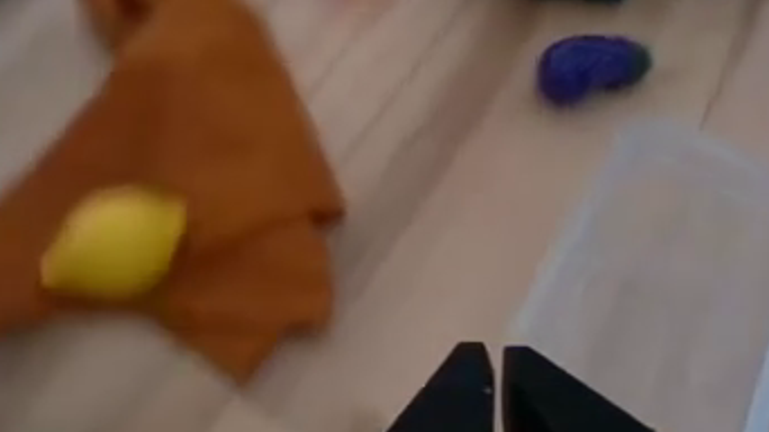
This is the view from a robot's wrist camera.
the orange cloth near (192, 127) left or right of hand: Left.
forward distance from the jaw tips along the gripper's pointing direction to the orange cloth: 25.1 cm.
